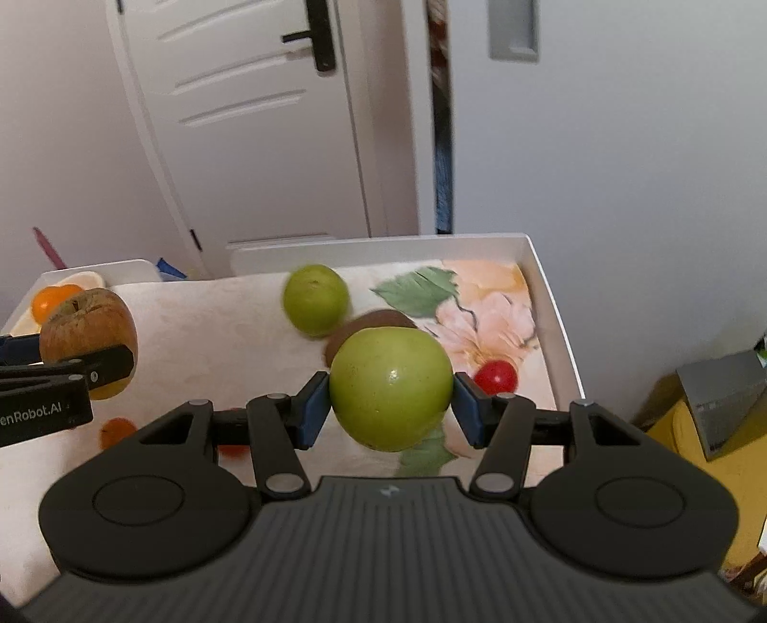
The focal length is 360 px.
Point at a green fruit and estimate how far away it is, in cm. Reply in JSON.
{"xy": [389, 375], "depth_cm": 11.7}
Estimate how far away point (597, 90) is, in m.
0.251
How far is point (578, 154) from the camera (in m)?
0.302
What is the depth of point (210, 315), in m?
0.303
